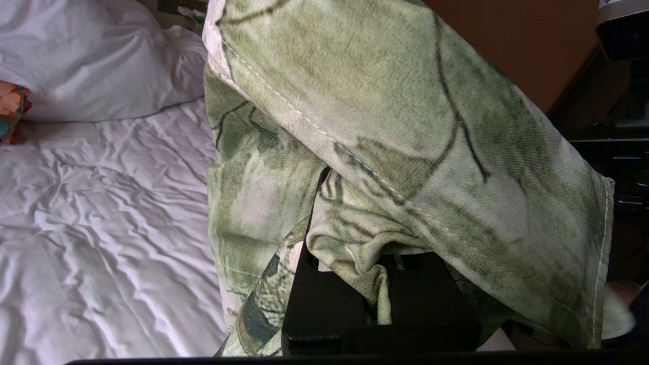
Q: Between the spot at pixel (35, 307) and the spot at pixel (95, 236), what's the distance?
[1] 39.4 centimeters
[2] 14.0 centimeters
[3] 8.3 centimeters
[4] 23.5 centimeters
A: [2]
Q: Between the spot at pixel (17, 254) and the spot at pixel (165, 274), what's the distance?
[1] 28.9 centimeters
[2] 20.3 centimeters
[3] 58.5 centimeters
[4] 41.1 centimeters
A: [2]
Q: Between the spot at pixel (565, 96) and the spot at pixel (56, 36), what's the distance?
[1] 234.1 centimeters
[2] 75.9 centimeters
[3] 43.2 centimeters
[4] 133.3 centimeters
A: [1]
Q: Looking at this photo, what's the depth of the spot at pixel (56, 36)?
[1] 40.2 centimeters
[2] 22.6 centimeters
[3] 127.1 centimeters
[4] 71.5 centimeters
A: [4]
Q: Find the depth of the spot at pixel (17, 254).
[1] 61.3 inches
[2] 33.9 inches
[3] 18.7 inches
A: [3]
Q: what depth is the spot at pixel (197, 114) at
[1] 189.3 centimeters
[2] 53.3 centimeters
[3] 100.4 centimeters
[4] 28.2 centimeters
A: [3]
